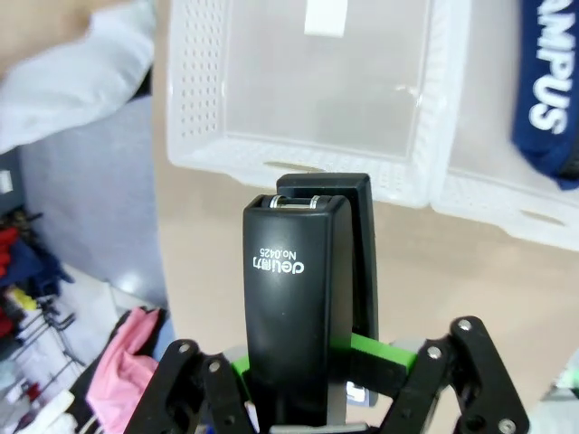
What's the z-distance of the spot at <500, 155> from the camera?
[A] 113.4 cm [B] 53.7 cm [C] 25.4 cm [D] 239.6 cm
C

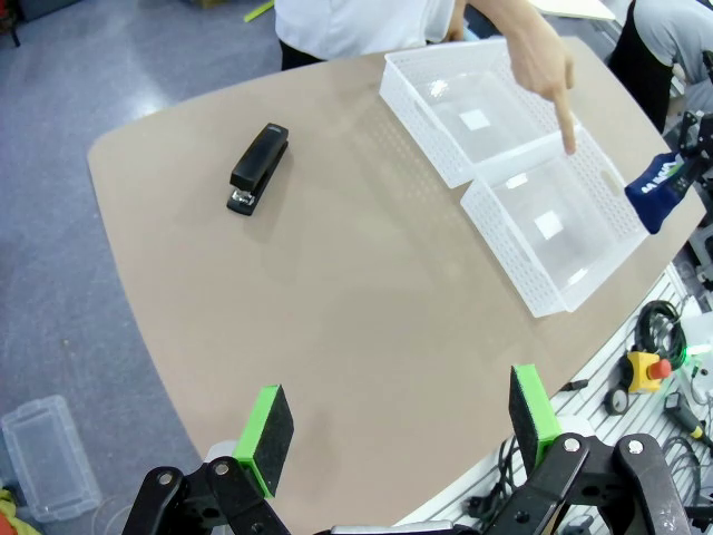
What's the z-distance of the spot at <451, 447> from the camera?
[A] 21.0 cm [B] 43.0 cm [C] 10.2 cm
B

